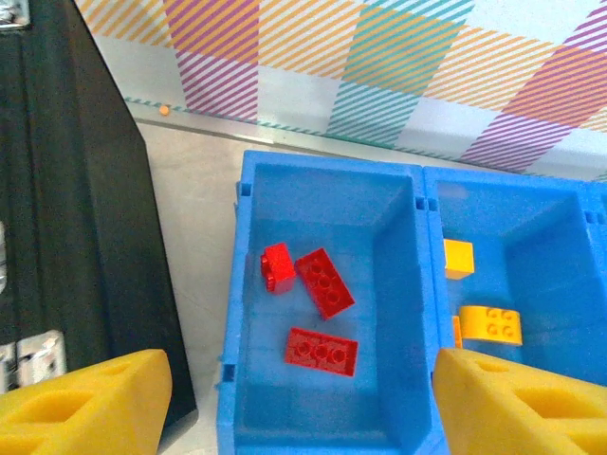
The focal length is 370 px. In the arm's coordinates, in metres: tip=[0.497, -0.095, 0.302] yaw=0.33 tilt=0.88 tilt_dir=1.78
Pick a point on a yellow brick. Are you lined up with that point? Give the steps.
Yellow brick: at (458, 251)
Spot straight below the gripper: (259, 387)
Error right in the picture ≈ 0.196 m
Error up in the picture ≈ 0.124 m
Picture right, in the arm's axes = (cos(yaw), sin(yaw)) = (cos(0.33), sin(0.33)) = (0.946, 0.324)
Picture up, in the arm's axes = (-sin(yaw), cos(yaw)) = (-0.324, 0.946)
Move = error right × picture right + error up × picture up = 0.196 × (0.946, 0.324) + 0.124 × (-0.324, 0.946) = (0.145, 0.181) m
Goal = tip + move = (0.497, -0.095) + (0.145, 0.181) = (0.642, 0.086) m
Distance to move = √(0.145² + 0.181²) = 0.232 m
Lined up (within 0.02 m)? 0.232 ≥ 0.02, so no
